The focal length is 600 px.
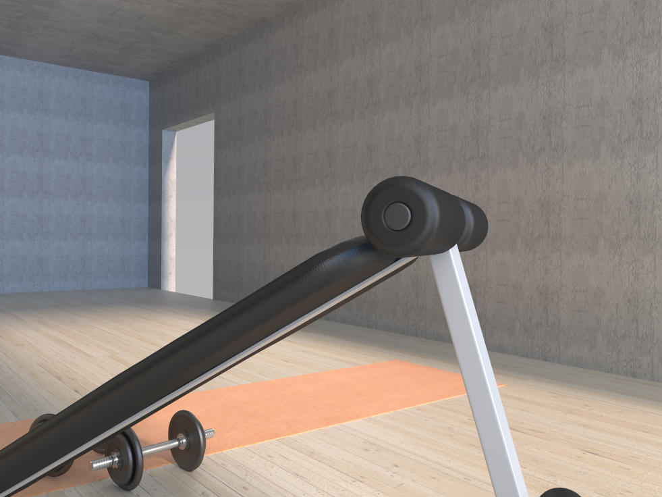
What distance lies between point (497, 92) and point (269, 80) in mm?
2656

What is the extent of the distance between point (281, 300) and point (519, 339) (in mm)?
3127

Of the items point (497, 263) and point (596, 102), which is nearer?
point (596, 102)

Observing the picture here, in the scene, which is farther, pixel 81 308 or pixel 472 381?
pixel 81 308

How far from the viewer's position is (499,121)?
12.0ft

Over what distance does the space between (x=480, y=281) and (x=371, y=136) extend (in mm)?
1468

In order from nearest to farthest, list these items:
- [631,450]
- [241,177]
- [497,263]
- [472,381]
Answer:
[472,381], [631,450], [497,263], [241,177]

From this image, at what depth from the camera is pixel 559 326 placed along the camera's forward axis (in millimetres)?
3346

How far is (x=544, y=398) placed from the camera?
2.60 meters

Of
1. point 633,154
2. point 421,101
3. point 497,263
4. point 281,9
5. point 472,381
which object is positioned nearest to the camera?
point 472,381

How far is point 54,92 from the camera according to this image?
731 centimetres

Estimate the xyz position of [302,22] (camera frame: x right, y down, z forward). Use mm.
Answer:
(-249, -1985, 5266)

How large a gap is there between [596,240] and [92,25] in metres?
5.16

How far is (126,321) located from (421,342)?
2371 mm

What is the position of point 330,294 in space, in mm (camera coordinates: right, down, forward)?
(-1, 58, 756)

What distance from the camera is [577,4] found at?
326 cm

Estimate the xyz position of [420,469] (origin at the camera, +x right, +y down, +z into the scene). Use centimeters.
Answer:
(27, 66, 178)

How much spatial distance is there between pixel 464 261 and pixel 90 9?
4.17 metres

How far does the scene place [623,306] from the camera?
3066 millimetres

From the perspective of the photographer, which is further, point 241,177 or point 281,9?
point 241,177

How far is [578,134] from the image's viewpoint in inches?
128

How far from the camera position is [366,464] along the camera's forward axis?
1.81 meters

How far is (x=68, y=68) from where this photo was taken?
24.3 ft
